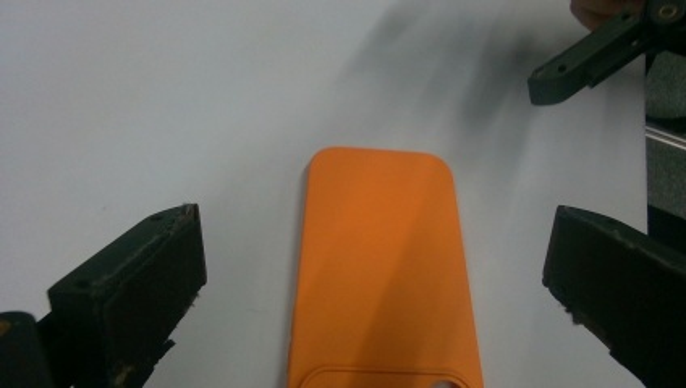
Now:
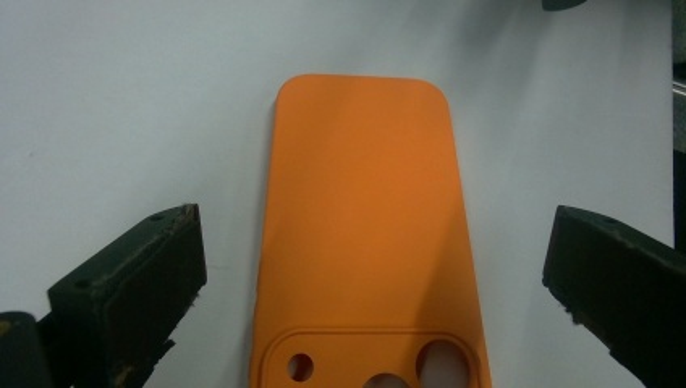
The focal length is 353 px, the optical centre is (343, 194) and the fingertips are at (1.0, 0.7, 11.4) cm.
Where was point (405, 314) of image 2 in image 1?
[416, 357]
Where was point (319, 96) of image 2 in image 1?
[344, 165]
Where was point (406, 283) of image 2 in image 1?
[418, 330]
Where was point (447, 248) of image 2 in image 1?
[451, 299]
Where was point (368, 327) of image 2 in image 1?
[385, 367]
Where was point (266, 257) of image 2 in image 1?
[299, 304]
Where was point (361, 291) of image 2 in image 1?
[379, 336]
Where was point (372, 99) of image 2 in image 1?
[388, 169]
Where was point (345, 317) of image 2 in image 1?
[366, 358]
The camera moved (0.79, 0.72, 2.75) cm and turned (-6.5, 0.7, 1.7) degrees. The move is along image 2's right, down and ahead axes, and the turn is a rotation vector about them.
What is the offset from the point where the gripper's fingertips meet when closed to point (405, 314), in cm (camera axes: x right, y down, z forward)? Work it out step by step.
Match in image 1: (416, 357)
Lens distortion: small
Without the rotation = (416, 357) rotated by (6.5, -0.7, -1.7) degrees = (412, 308)
Disparity in x = 412 - 405 = 7 px, too small to triangulate
Estimated depth ~ 11.3 cm
Right of the camera = (x - centre x) * depth / focal length = (405 - 343) * 11.3 / 353 = 2.0 cm
Down from the camera = (y - centre y) * depth / focal length = (314 - 194) * 11.3 / 353 = 3.8 cm
From the fingertips = (right, down, depth) - fingertips = (2.0, 3.8, 11.3) - (1.0, 0.7, 11.4) = (1.0, 3.1, -0.1) cm
Would the fingertips close on that exact spot? no
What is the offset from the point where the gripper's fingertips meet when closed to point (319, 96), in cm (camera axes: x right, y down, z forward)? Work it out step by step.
Match in image 1: (344, 165)
Lens distortion: small
Without the rotation = (344, 165) rotated by (6.5, -0.7, -1.7) degrees = (338, 124)
Disparity in y = 124 - 96 = 28 px
Pixels from centre = 124 - 194 = -70 px
Depth = (focal length * move down - pixels from centre * move ahead) / disparity = (353 * 0.72 - (-70) * 2.75) / 28 = (254.16 - (-192.5)) / 28 = 446.66 / 28 = 16.0 cm
Right of the camera = (x - centre x) * depth / focal length = (319 - 343) * 16.0 / 353 = -1.1 cm
Down from the camera = (y - centre y) * depth / focal length = (96 - 194) * 16.0 / 353 = -4.4 cm
From the fingertips = (right, down, depth) - fingertips = (-1.1, -4.4, 16.0) - (1.0, 0.7, 11.4) = (-2.1, -5.1, 4.6) cm
Would the fingertips close on that exact spot? no
